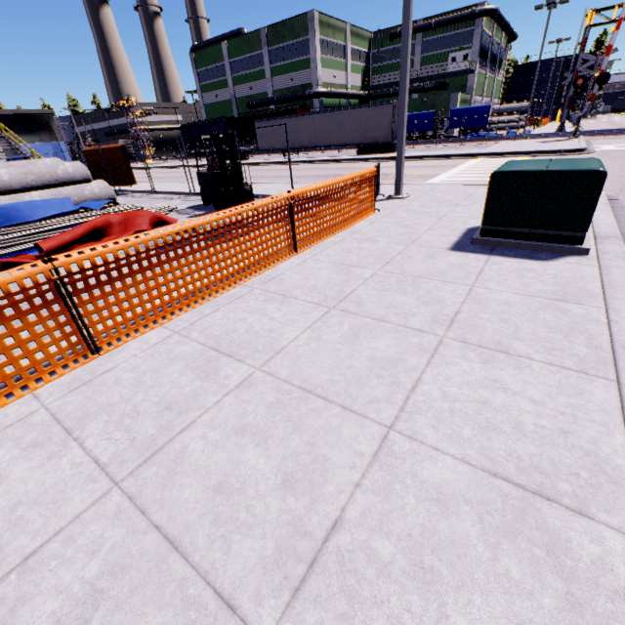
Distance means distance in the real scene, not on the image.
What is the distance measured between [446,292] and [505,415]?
1.90 metres

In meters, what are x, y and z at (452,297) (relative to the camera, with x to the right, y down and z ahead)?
(1.63, -0.18, 3.64)

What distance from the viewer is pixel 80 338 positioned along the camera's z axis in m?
3.04

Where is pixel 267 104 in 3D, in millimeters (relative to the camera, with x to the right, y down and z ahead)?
(-6625, -30420, 45594)

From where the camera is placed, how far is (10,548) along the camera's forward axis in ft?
5.45

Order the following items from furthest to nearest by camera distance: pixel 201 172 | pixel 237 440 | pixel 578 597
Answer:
pixel 201 172, pixel 237 440, pixel 578 597

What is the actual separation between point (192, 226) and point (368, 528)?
3.42 metres

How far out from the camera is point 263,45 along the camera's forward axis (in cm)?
4344

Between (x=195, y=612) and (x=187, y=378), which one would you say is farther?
(x=187, y=378)

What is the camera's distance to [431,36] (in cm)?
4519

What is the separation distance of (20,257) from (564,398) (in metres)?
9.76

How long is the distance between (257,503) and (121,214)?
8.82 metres

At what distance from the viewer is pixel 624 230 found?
5.67m

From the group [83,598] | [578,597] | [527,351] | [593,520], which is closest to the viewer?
[578,597]

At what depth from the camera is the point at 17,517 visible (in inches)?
71.1

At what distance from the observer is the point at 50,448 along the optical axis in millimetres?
2211

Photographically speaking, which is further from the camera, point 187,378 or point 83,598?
point 187,378

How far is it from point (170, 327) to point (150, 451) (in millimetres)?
1720

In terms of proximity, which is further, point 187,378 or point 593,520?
point 187,378

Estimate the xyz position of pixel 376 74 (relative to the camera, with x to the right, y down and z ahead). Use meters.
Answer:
(10.50, -39.05, 51.31)

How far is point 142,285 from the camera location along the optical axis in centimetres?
514

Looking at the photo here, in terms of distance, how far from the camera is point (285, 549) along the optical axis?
155cm

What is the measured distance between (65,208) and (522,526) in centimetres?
1354
